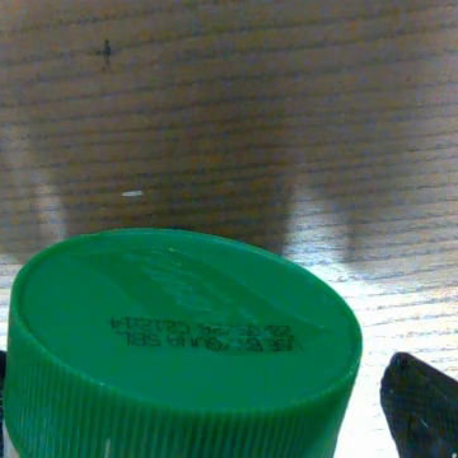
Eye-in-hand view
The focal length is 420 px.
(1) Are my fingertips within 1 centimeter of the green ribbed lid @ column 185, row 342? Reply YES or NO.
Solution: NO
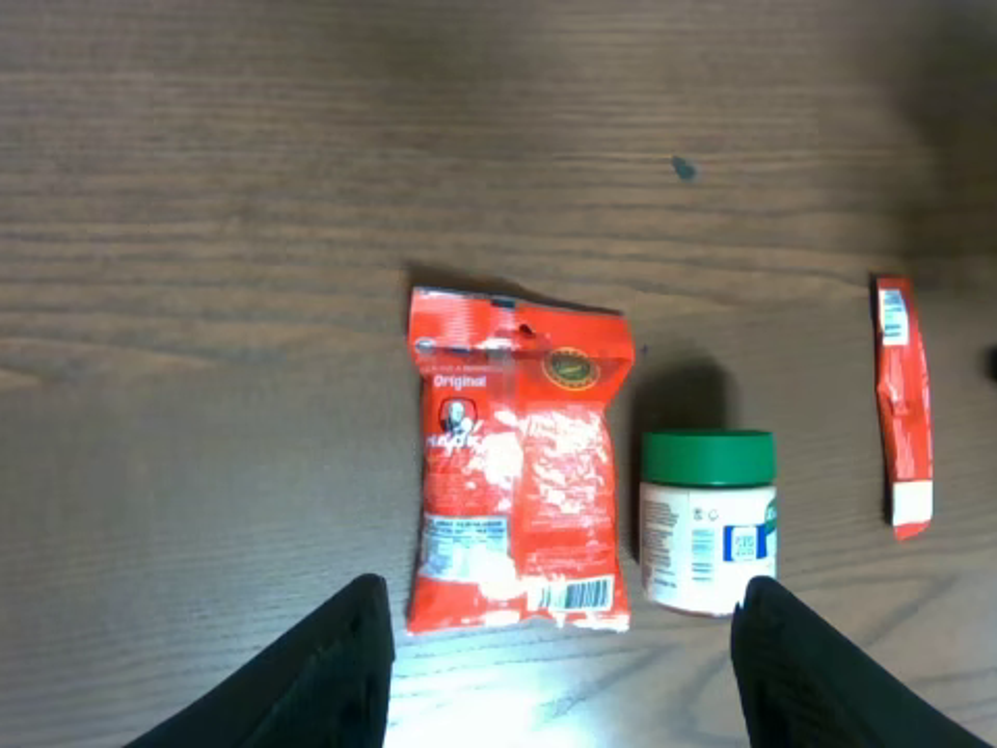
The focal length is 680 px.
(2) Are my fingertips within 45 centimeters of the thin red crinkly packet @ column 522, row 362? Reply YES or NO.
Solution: YES
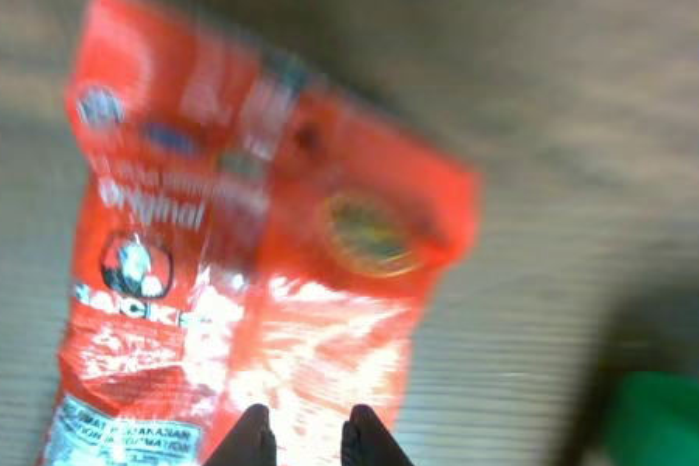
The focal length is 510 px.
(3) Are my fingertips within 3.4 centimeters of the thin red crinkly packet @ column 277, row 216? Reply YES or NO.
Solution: NO
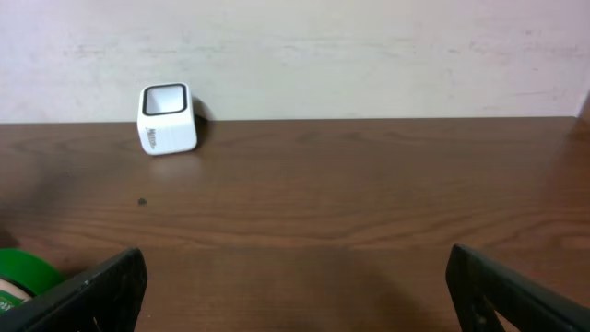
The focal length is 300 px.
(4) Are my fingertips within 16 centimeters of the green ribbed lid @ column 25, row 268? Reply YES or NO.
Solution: NO
